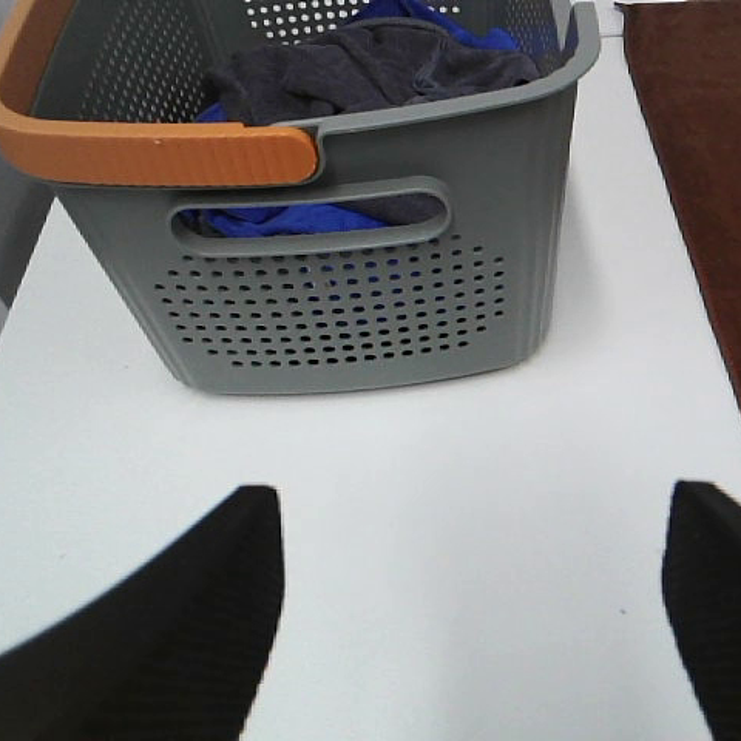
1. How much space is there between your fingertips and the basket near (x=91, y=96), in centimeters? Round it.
38
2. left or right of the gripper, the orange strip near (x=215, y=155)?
left
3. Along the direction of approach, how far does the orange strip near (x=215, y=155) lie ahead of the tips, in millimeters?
198
